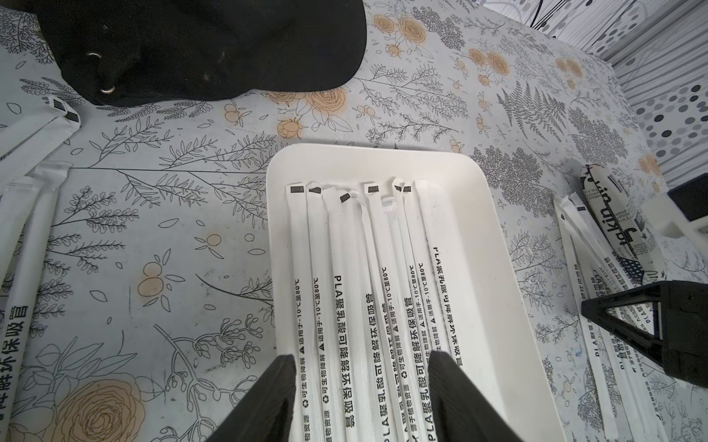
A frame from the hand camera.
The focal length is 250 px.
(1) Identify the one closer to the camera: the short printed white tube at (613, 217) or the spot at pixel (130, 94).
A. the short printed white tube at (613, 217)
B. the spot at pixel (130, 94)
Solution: B. the spot at pixel (130, 94)
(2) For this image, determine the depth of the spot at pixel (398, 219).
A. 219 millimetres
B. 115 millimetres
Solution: A. 219 millimetres
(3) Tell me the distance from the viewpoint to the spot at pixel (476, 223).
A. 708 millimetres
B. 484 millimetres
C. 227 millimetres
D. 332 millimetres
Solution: C. 227 millimetres
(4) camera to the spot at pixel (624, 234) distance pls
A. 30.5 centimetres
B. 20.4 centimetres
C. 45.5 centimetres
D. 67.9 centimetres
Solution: A. 30.5 centimetres
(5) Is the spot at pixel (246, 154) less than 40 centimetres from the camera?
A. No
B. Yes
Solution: B. Yes
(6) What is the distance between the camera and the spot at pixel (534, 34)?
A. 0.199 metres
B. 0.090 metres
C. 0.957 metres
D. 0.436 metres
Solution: D. 0.436 metres
